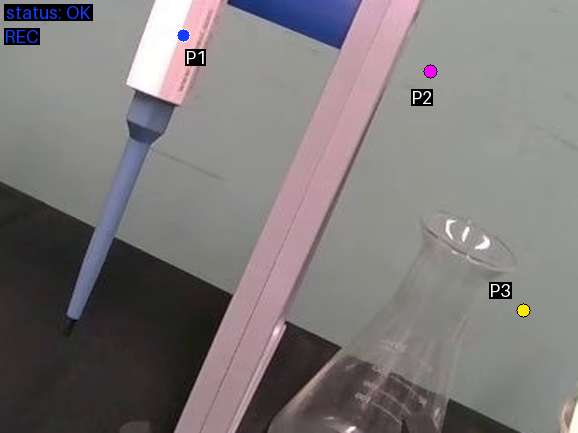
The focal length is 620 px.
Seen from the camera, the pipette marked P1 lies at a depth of 22.8 centimeters.
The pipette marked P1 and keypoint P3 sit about 53.3 centimeters from each other.
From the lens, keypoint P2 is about 60.5 centimeters away.
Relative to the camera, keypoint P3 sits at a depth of 65.2 centimeters.
